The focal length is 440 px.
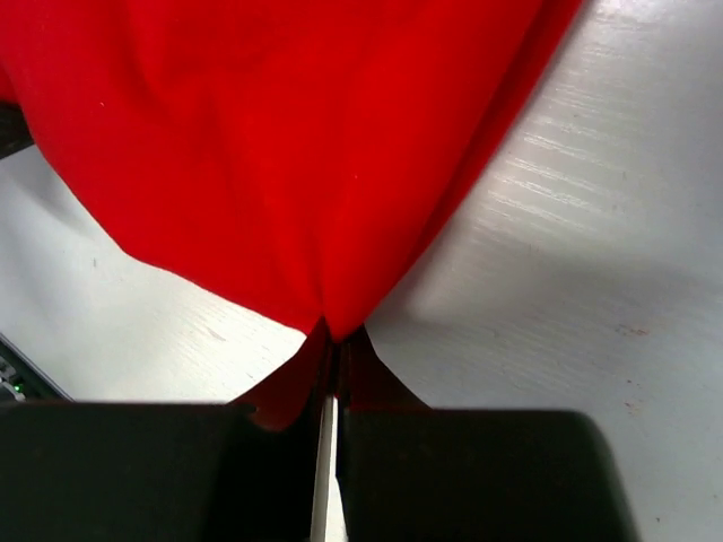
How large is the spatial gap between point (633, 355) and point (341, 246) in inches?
3.03

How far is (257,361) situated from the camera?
19.6cm

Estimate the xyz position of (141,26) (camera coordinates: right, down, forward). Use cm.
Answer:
(-6.7, -7.6, 13.3)

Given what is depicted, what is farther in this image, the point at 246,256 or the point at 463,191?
the point at 246,256

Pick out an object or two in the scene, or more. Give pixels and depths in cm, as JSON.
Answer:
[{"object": "shirt", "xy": [305, 147], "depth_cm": 12.0}]

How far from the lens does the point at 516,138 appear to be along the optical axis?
9.6cm

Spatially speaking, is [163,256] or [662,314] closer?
[662,314]

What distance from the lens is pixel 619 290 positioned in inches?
3.83

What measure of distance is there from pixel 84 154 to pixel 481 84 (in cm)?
15.8

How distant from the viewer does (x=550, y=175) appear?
9.6 centimetres

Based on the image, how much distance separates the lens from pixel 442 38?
8.8 cm

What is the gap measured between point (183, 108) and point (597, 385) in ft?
0.467

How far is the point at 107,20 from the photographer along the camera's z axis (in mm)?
141

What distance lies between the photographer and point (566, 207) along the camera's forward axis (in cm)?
9.6

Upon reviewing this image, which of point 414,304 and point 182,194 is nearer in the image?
point 414,304

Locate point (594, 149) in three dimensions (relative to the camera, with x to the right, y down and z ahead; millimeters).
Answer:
(47, -26, 89)

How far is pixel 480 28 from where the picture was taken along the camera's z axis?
8.5 centimetres

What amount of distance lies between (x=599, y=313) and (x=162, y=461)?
3.90 inches
